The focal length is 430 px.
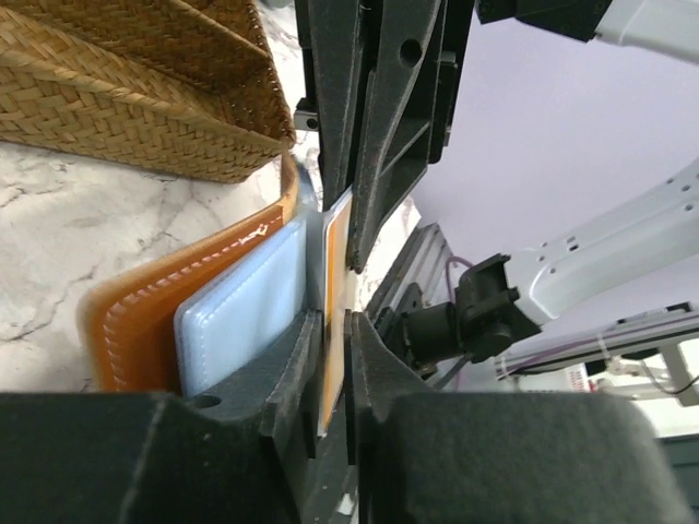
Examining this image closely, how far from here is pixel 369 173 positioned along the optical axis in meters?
0.156

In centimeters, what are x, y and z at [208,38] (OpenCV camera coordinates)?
(-9.8, -15.4, 28.6)

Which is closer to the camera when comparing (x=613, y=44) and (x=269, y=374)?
(x=269, y=374)

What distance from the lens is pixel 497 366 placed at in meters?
0.786

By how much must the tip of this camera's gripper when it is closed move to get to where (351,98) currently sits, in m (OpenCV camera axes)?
(0.006, -0.081, 0.007)

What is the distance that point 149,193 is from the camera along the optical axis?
0.873 ft

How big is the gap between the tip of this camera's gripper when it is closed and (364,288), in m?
0.319

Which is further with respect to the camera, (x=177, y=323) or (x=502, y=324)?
(x=502, y=324)

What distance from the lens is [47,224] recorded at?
208 millimetres

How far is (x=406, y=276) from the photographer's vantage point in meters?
0.574

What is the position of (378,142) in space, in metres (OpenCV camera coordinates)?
(0.009, -0.045, 0.154)

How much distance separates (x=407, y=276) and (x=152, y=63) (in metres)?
0.386

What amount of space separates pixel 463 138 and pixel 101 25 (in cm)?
54.1

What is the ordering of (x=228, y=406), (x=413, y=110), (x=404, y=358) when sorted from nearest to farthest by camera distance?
(x=228, y=406) → (x=413, y=110) → (x=404, y=358)

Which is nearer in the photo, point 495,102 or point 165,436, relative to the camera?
point 165,436

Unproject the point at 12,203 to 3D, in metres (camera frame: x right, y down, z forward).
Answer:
(-0.160, -0.030, 0.198)

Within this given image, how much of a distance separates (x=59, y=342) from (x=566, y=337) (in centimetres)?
75.6

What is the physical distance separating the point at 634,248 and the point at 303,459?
1.157ft

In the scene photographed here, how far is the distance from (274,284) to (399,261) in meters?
0.470

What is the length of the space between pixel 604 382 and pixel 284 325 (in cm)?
145.1

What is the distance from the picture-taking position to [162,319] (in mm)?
86

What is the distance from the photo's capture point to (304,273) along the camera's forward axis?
5.32 inches

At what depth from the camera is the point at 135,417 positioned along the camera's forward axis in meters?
0.033

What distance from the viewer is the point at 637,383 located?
126.6 centimetres

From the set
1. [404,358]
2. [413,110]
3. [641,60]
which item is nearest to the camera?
[413,110]

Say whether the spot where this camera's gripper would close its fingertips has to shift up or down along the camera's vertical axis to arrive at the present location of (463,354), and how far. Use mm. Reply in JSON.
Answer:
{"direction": "down", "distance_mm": 74}

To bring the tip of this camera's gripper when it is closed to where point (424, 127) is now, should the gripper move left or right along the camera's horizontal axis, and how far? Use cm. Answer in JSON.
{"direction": "right", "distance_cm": 3.7}
